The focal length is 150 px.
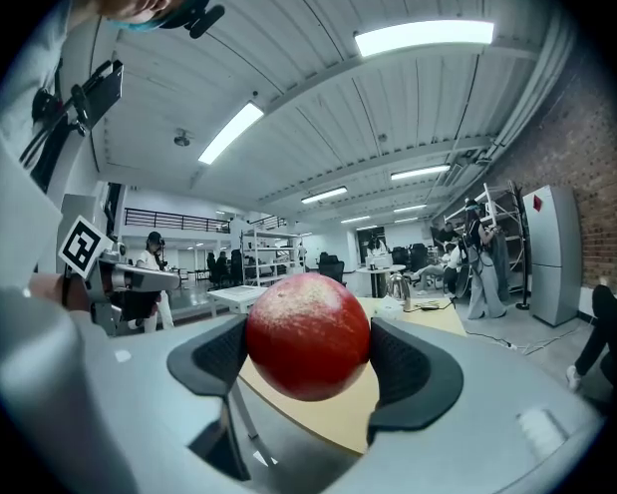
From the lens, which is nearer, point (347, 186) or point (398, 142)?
point (398, 142)

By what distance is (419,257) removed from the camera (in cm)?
372.8

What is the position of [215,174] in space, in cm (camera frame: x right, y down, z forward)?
(-185.4, -145.3, 255.7)

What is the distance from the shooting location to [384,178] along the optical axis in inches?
133.35

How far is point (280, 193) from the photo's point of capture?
3758mm

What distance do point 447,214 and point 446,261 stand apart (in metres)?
2.573

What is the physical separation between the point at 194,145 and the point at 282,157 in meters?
1.454

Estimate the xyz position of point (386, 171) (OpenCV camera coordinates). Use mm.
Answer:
(1809, -1761, 3054)

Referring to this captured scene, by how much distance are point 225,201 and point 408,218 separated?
18.983 feet

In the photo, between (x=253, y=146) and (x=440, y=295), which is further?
(x=440, y=295)

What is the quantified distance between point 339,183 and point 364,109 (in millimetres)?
2124

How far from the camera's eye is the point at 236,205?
3.658 meters

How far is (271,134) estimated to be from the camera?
184.2 cm

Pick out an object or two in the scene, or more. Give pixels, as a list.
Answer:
- red apple (309, 335)

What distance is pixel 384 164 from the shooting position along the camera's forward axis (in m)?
2.439

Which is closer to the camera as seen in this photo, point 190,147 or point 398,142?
point 190,147

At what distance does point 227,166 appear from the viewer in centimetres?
240.1

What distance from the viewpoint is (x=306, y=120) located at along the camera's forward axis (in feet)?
5.423
